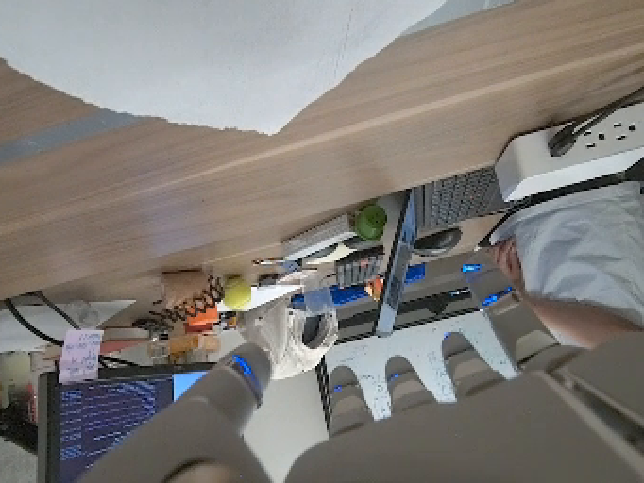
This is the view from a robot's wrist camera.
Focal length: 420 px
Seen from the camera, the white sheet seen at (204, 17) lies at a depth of 23.2 centimeters.
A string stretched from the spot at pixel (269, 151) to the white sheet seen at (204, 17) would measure 14.4 centimeters.
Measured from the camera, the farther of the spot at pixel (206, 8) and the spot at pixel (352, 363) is the spot at pixel (352, 363).
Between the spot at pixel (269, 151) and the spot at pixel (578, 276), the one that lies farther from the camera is the spot at pixel (578, 276).
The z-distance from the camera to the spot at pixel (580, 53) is 33.6 centimeters.
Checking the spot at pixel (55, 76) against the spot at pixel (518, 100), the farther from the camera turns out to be the spot at pixel (518, 100).
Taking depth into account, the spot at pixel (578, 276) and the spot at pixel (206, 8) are 99.1 centimeters apart.
